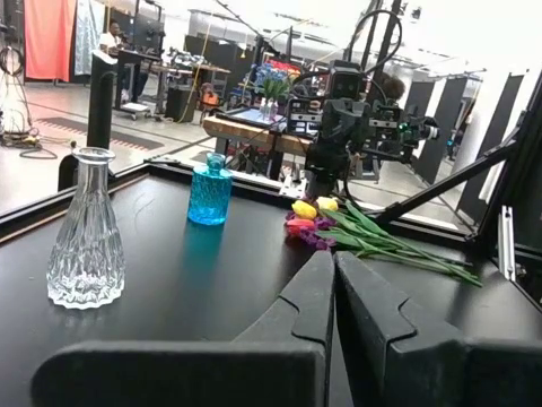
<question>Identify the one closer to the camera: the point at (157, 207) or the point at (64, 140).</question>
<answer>point at (157, 207)</answer>
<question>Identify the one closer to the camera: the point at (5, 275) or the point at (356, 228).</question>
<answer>point at (5, 275)</answer>
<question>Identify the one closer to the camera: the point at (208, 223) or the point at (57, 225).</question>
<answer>point at (57, 225)</answer>
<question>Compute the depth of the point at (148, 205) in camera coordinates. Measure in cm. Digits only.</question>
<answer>64.4</answer>
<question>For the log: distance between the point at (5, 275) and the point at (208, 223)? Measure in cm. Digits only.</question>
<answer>27.6</answer>
